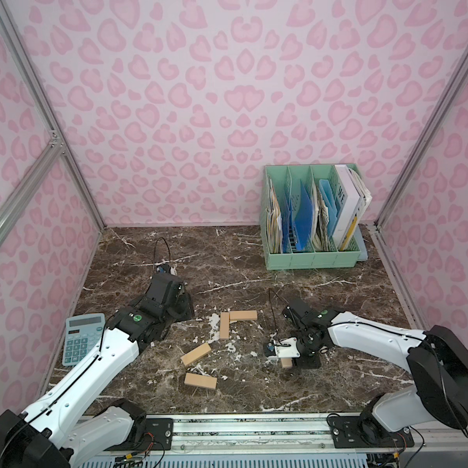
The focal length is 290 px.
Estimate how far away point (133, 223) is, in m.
1.277
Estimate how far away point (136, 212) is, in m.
1.230
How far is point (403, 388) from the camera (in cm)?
82.1
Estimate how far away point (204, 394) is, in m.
0.818
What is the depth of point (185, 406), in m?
0.799
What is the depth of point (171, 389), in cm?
82.7
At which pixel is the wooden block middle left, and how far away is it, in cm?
(192, 355), 87.9 cm
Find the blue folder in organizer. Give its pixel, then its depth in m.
(304, 242), 1.112 m
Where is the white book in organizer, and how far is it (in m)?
(344, 230), 1.060 m
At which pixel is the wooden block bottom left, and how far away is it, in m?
(199, 380), 0.830 m
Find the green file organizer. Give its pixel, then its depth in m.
(309, 215), 0.987 m
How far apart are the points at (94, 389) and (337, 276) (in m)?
0.869
